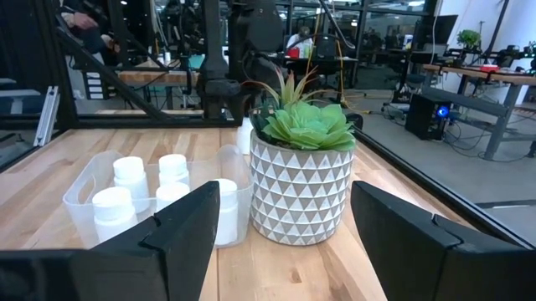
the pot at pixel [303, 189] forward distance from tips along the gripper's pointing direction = 6.9 in
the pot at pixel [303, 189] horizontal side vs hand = Right
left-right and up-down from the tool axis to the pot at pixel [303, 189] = 1.2 in right; 3.7 in down
